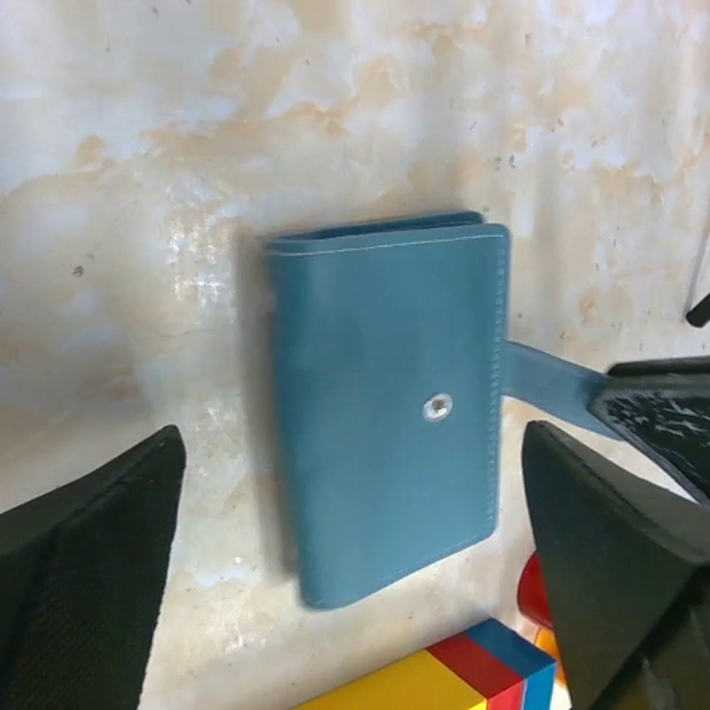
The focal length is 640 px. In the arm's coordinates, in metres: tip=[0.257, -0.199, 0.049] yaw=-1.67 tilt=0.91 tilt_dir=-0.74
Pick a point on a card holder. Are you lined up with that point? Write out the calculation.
Card holder: at (388, 287)
Going straight down, the gripper lands at: (297, 412)
Gap right in the image ≈ 0.023 m
Gap up in the image ≈ 0.033 m
Image right, in the arm's axes = (cos(yaw), sin(yaw)) = (cos(-1.67), sin(-1.67)) = (-0.099, -0.995)
Image up, in the arm's axes = (-sin(yaw), cos(yaw)) = (0.995, -0.099)
Move = gap right × image right + gap up × image up = 0.023 × (-0.099, -0.995) + 0.033 × (0.995, -0.099) = (0.031, -0.026) m
Target = tip + move = (0.257, -0.199) + (0.031, -0.026) = (0.288, -0.225) m
Distance to move = √(0.031² + (-0.026)²) = 0.040 m
Lined up (within 0.02 m)? 0.040 ≥ 0.02, so no
